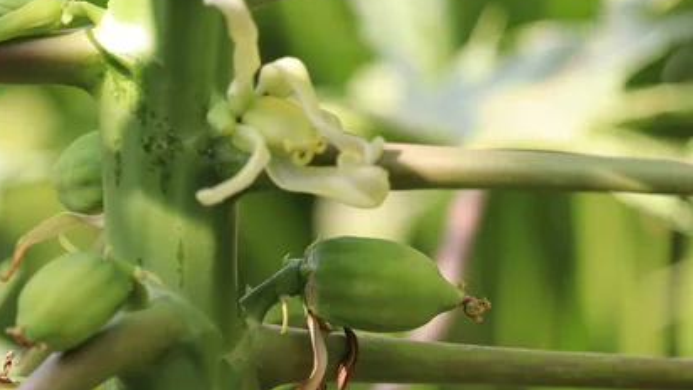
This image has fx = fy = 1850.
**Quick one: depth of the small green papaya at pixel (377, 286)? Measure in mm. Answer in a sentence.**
The distance between the lens and the small green papaya at pixel (377, 286) is 572 millimetres.

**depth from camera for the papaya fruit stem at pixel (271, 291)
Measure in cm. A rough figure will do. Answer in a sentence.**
From the lens, the papaya fruit stem at pixel (271, 291) is about 61 centimetres away.

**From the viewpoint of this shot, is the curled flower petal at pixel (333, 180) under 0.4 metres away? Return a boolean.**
False

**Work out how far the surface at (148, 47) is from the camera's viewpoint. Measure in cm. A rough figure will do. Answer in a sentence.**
From the viewpoint of this photo, the surface at (148, 47) is 59 centimetres away.

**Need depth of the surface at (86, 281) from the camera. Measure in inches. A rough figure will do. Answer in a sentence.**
From the lens, the surface at (86, 281) is about 21 inches away.

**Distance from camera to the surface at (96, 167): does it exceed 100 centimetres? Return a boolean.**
False

